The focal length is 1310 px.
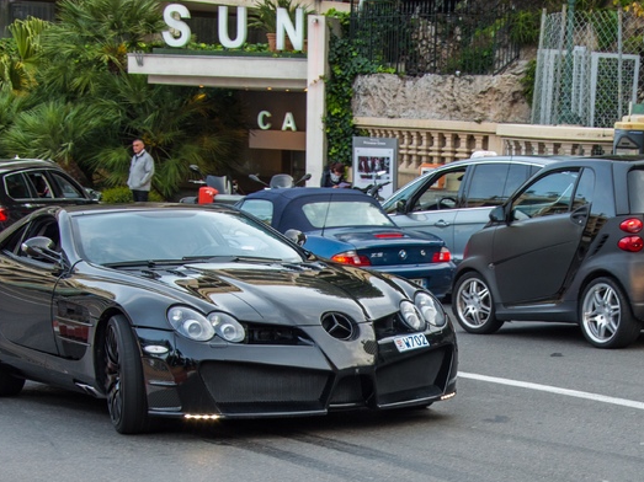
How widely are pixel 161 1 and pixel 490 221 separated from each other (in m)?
30.9

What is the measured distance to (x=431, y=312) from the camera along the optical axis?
800 cm

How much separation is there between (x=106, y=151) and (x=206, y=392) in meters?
25.1

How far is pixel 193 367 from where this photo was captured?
7075mm

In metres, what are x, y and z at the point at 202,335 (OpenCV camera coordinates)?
(-0.65, 0.51, 7.14)

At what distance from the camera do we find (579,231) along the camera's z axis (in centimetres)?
1155

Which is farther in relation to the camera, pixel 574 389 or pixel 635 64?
pixel 635 64

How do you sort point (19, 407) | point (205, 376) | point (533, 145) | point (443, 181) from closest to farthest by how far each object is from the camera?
point (205, 376)
point (19, 407)
point (443, 181)
point (533, 145)

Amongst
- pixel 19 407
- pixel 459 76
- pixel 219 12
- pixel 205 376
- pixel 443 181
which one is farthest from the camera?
pixel 219 12

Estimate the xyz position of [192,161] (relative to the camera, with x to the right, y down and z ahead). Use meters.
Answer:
(-3.12, -1.92, 31.62)

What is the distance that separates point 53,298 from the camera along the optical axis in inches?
326

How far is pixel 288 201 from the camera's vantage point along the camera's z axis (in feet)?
49.0

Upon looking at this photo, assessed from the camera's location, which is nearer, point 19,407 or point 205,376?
point 205,376

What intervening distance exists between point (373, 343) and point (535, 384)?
2.44 metres

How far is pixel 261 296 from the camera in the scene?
7.47 meters

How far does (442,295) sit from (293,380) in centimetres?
759

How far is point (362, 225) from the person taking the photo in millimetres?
14818

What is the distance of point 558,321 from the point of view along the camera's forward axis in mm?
11817

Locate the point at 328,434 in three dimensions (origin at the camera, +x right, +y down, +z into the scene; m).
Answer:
(0.04, 1.11, 7.48)

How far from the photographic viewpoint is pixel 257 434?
752cm

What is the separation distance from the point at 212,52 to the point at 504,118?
28.9 feet

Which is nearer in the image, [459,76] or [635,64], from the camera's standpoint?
[635,64]

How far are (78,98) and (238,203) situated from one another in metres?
17.7
